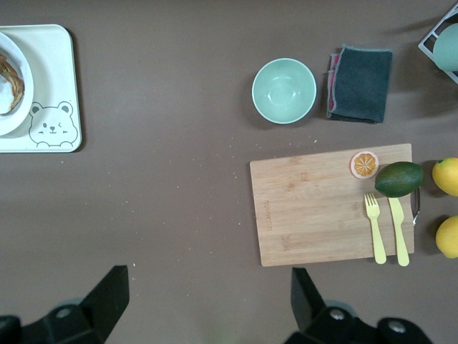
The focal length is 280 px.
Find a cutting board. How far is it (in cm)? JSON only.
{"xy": [312, 220], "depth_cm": 59.4}
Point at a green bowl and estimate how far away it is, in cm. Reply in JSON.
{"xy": [283, 91], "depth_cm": 55.6}
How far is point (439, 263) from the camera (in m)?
0.600
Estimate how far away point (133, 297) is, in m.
0.671
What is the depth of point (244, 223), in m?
0.620
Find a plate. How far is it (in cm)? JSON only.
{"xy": [10, 121], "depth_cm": 61.9}
